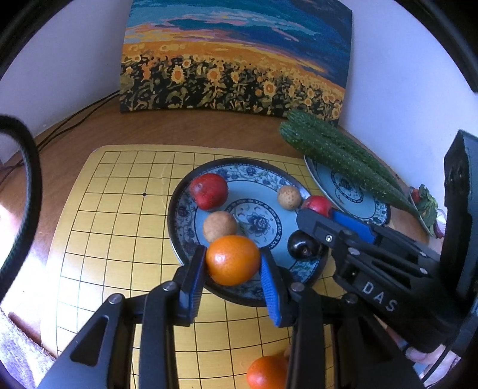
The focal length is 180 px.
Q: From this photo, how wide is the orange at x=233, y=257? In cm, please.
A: Approximately 3.2cm.
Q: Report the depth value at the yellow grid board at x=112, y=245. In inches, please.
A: It's 4.9in away.
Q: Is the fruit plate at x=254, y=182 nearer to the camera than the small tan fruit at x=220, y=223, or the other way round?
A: The small tan fruit, by the look of it.
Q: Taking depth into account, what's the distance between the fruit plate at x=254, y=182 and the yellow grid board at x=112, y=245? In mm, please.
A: approx 153mm
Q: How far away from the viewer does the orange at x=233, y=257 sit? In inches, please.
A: The orange at x=233, y=257 sits about 3.9in away.
